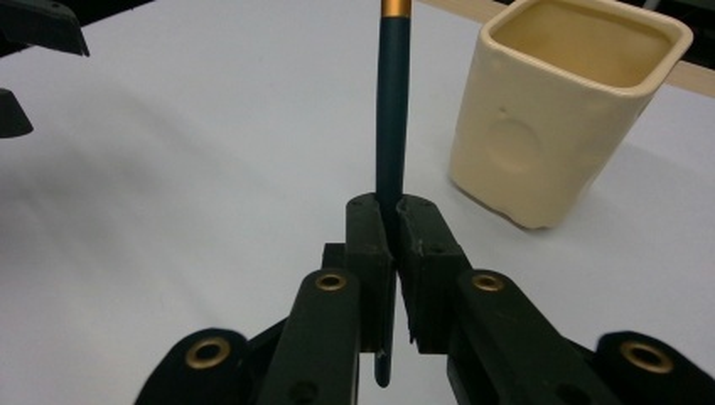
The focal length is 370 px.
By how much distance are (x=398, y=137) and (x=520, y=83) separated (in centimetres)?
12.0

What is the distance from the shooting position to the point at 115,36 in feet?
1.351

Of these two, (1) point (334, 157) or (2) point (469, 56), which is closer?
(1) point (334, 157)

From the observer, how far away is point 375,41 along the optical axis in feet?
1.277

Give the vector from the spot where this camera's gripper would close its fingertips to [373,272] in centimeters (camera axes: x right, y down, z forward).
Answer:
(-0.6, 0.6, -4.5)

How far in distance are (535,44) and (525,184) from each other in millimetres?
90

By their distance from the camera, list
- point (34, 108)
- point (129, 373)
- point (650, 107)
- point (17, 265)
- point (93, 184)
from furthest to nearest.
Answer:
point (34, 108)
point (650, 107)
point (93, 184)
point (17, 265)
point (129, 373)

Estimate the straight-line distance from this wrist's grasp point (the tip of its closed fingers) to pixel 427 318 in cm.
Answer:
4.3

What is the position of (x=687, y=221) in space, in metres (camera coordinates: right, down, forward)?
(0.215, 0.013, 0.237)

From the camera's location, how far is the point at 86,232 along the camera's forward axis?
0.815ft

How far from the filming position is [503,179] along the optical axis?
215mm

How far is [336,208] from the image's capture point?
0.253m

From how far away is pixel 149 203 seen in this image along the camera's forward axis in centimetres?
26.2

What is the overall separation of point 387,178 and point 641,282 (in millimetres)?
211

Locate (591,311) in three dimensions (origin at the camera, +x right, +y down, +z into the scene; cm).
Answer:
(13.1, 6.1, 20.3)

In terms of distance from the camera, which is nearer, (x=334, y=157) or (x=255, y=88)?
(x=334, y=157)

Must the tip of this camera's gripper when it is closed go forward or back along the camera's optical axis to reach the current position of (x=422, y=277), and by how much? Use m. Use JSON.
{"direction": "back", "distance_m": 0.043}

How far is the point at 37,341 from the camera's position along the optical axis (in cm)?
20.3

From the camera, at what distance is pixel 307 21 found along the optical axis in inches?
16.59

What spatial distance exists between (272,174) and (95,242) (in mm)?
125

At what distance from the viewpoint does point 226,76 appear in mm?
356

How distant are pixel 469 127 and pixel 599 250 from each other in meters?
0.114

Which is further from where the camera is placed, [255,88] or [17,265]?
[255,88]

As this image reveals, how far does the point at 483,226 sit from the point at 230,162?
19.2 centimetres

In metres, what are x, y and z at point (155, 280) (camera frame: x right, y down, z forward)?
(-0.123, 0.049, 0.224)

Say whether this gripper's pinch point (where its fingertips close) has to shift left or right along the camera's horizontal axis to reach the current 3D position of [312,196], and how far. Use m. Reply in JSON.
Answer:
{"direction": "left", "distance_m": 0.040}

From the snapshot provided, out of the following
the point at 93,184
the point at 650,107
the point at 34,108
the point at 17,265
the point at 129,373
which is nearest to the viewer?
the point at 129,373
